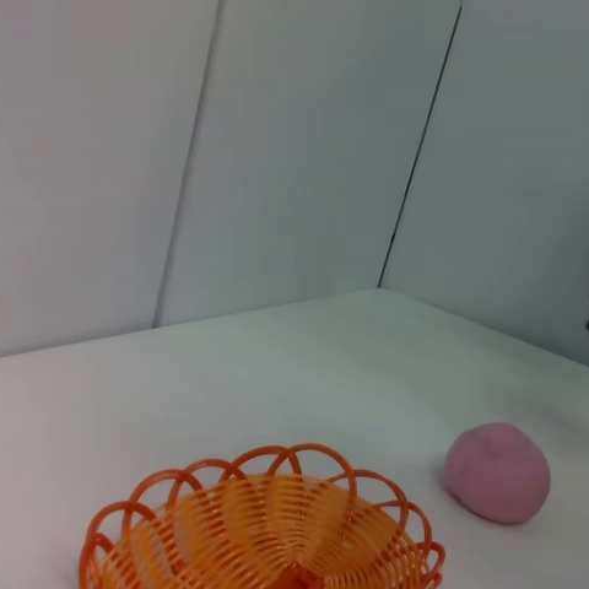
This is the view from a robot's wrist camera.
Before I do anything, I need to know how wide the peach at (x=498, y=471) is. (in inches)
2.5 inches
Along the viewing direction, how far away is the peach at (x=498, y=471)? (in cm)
44.5 centimetres
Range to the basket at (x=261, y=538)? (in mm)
356 millimetres
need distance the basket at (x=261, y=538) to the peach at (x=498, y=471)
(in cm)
15.9 centimetres
